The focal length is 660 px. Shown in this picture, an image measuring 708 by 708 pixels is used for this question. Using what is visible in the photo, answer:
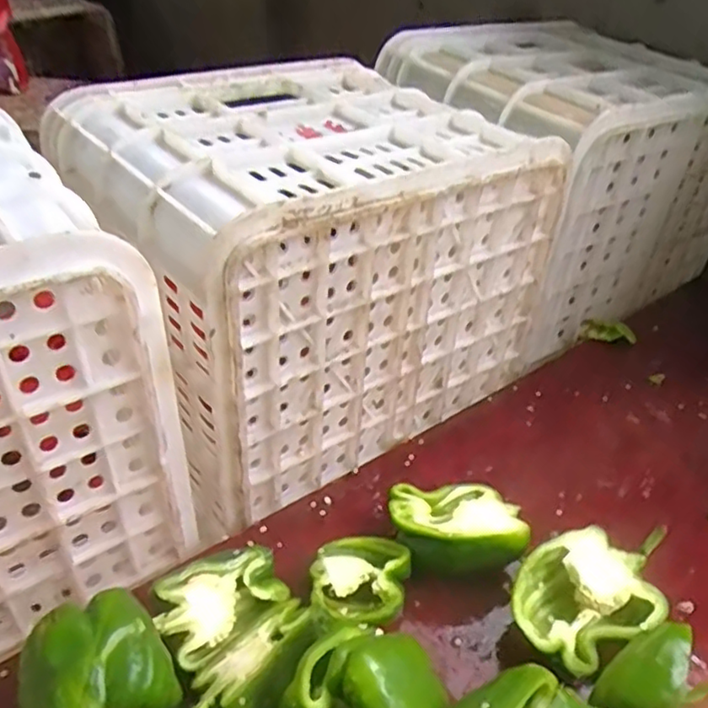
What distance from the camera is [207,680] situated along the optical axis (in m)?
0.368

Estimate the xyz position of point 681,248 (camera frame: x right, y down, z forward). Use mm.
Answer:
(392, -127, 789)

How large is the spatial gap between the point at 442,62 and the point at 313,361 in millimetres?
394

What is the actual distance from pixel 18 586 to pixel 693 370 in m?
0.608

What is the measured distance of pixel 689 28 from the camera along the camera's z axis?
78.2 cm

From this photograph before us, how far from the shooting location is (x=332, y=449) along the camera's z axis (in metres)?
0.549

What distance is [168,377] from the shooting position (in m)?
0.405

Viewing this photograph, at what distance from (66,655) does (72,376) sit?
0.145 meters

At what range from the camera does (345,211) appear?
42.9 centimetres

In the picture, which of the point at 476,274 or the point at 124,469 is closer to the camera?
the point at 124,469

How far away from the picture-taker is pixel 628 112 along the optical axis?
0.570 metres

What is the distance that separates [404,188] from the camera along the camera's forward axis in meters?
0.451

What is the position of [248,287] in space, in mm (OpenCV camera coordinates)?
(-65, -41, 405)

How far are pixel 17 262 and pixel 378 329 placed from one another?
26.6cm

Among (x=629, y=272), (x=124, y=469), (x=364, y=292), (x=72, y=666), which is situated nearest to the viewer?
(x=72, y=666)

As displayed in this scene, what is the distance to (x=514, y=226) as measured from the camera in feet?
1.810

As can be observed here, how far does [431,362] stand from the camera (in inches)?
22.56

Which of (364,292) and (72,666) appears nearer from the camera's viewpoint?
(72,666)

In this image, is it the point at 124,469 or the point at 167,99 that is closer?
the point at 124,469

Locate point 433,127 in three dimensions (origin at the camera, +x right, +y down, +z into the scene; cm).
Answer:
(6.9, -19.5, 56.9)

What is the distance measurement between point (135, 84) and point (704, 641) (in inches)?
24.07

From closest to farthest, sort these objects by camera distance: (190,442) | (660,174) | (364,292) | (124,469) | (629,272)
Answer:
(124,469)
(364,292)
(190,442)
(660,174)
(629,272)

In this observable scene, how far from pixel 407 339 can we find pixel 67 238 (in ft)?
0.924
